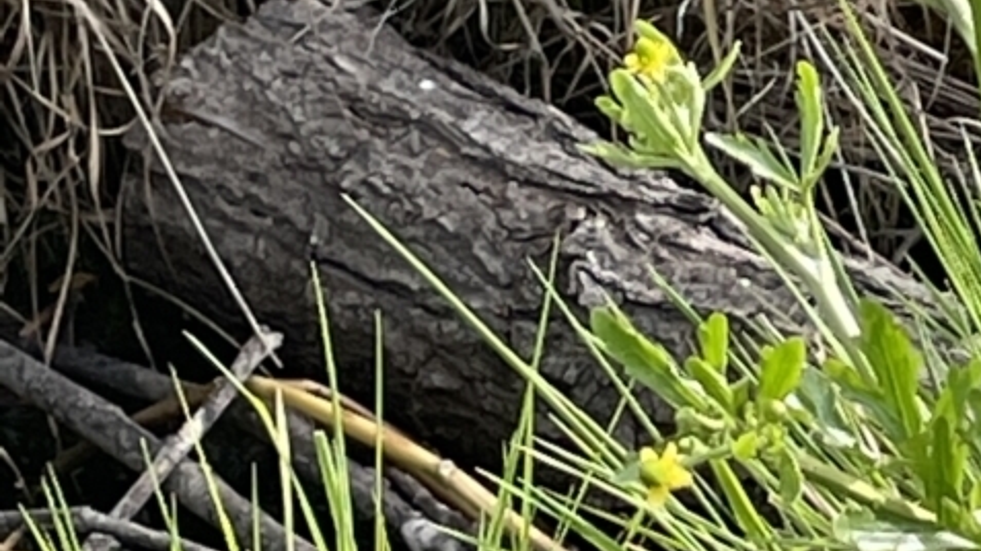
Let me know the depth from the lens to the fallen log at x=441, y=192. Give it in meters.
1.45 metres.

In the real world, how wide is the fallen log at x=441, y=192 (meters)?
0.16 metres.

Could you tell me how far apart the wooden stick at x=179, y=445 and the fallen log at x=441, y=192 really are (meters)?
0.20 metres.

